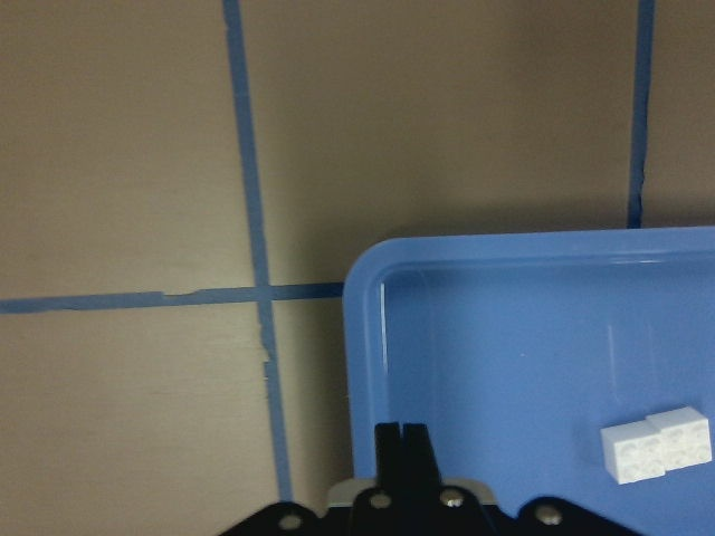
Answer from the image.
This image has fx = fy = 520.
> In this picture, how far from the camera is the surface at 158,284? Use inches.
~13.1 in
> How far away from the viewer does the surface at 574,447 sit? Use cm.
~36.3 cm
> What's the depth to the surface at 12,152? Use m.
~0.314 m
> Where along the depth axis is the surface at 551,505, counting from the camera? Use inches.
~4.2 in
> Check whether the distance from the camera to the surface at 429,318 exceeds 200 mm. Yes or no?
yes
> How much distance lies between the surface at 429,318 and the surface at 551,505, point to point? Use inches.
~9.3 in
